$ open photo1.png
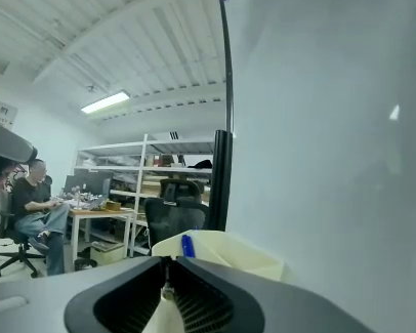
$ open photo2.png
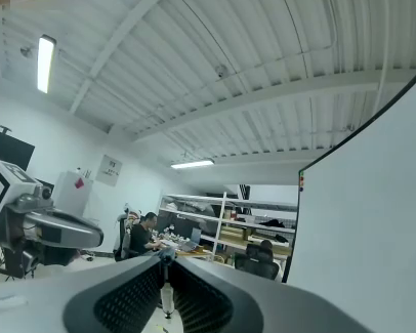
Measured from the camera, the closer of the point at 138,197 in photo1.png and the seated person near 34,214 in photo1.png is the seated person near 34,214 in photo1.png.
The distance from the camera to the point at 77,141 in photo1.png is 2.59 m.
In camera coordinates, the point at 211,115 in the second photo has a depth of 2.15 m.
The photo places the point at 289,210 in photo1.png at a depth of 0.15 m.
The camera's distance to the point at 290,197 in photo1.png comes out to 0.15 m.
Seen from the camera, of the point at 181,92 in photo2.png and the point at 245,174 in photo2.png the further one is the point at 245,174 in photo2.png.
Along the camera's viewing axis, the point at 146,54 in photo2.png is 1.50 m out.
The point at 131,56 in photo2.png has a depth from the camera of 1.53 m.
